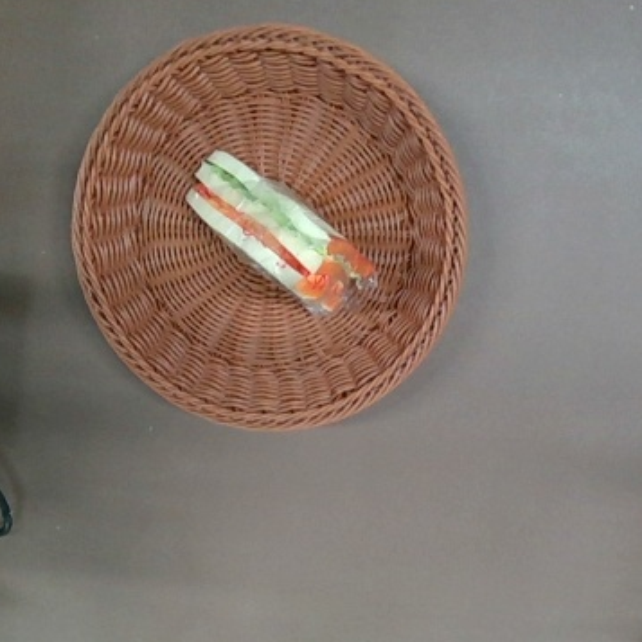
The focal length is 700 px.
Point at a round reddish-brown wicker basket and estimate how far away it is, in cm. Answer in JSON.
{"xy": [155, 337], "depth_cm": 55.8}
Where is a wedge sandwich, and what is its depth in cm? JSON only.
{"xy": [279, 234], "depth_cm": 47.9}
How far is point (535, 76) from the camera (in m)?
0.532
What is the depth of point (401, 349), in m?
0.542
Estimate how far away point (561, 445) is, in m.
0.602
